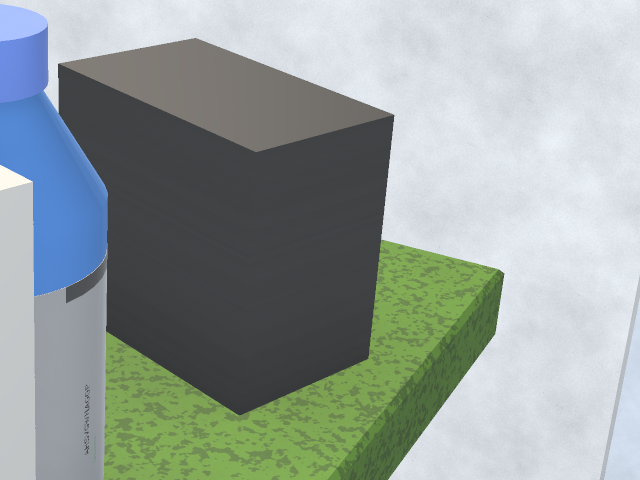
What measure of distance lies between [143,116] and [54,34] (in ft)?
1.739

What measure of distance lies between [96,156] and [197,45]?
56 mm

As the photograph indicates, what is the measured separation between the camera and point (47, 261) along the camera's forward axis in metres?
0.283

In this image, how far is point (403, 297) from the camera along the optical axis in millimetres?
468

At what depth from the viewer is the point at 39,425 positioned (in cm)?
29.8

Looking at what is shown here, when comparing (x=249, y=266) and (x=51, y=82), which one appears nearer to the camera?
(x=249, y=266)

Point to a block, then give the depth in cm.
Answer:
(233,215), 37.0 cm

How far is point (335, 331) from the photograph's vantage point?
1.342 ft

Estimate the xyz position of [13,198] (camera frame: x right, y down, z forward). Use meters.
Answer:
(-0.051, -0.007, 0.226)

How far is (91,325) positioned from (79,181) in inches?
1.31

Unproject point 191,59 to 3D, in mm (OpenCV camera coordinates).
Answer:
(-40, -57, 426)

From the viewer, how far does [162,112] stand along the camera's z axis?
1.250 feet

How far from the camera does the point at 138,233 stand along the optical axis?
1.324 ft

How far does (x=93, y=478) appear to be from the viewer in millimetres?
320

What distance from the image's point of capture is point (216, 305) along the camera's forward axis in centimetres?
38.5

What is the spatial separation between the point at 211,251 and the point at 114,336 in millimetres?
64

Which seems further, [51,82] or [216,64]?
[51,82]

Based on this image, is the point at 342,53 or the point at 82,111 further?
the point at 342,53
